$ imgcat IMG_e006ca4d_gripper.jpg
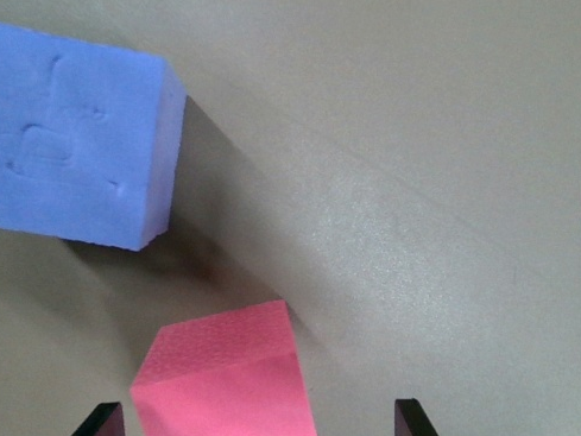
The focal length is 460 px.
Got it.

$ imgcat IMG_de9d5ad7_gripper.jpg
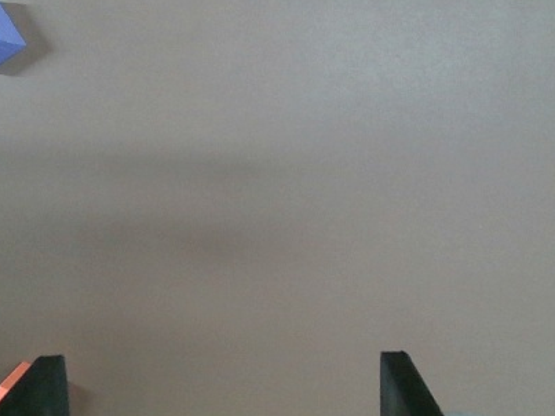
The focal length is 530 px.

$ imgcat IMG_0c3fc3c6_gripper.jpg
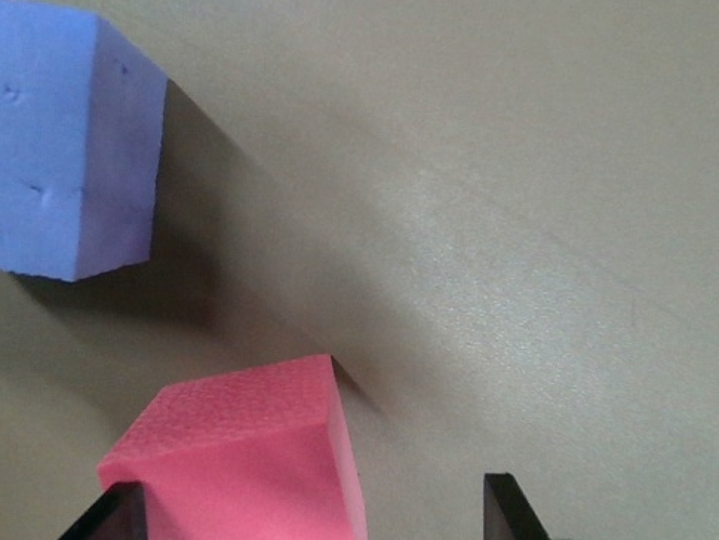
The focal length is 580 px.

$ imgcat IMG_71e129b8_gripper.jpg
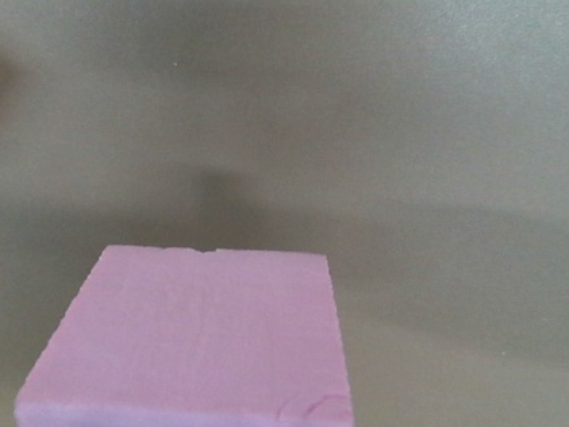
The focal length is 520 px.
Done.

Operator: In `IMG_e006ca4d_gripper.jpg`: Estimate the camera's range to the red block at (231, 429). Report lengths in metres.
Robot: 0.147 m
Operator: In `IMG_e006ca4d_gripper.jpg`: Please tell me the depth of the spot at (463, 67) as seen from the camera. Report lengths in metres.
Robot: 0.211 m
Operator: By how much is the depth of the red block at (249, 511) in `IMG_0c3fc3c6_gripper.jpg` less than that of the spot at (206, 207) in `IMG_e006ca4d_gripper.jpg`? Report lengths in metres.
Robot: 0.066 m
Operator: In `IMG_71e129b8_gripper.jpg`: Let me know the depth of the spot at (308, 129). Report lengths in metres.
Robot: 0.238 m
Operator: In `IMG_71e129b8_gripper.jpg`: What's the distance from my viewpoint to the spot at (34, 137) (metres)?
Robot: 0.258 m
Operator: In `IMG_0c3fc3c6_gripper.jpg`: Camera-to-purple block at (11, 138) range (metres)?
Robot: 0.126 m
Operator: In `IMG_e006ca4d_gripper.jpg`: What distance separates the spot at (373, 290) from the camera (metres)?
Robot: 0.218 m
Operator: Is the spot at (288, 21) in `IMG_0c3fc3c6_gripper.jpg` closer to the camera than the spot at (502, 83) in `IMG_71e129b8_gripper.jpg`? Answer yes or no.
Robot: yes
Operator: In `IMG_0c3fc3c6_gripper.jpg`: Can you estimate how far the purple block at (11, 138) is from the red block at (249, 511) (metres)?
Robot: 0.103 m
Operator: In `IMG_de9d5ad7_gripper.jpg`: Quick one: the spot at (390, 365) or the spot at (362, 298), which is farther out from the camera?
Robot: the spot at (362, 298)
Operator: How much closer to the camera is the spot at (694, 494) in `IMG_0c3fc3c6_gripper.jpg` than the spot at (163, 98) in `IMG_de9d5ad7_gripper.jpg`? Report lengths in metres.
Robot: 0.404 m
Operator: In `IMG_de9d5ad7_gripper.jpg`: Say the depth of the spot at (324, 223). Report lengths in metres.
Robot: 0.638 m
